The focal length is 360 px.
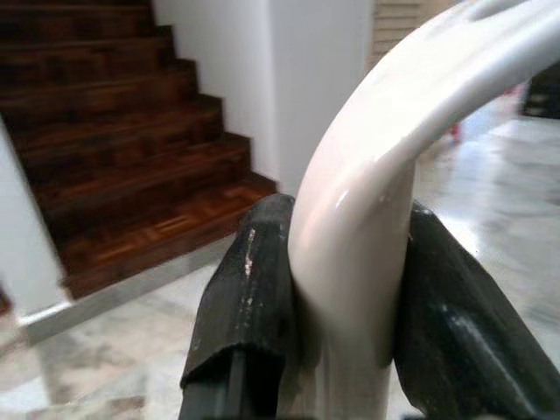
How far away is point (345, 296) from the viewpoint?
0.060 m

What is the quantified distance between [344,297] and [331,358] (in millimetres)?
15

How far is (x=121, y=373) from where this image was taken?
3.291 feet

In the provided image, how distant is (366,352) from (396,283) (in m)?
0.015

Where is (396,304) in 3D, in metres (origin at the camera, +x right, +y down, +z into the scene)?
(0.021, 0.018, 0.064)

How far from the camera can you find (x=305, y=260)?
0.059 metres

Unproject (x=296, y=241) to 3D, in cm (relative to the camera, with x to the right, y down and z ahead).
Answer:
(0.3, 0.6, 6.1)

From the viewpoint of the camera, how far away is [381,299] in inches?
2.41

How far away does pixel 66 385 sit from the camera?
980 mm

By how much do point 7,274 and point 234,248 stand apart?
1216 mm

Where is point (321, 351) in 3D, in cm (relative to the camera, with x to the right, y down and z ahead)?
(0.8, 2.8, 6.6)

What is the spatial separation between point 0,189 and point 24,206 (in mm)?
69

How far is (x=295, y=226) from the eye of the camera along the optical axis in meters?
0.062

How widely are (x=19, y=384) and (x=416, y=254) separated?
1294 mm

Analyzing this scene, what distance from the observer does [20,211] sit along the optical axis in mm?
965

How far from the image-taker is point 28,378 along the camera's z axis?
39.58 inches

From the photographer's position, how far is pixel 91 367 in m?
1.023
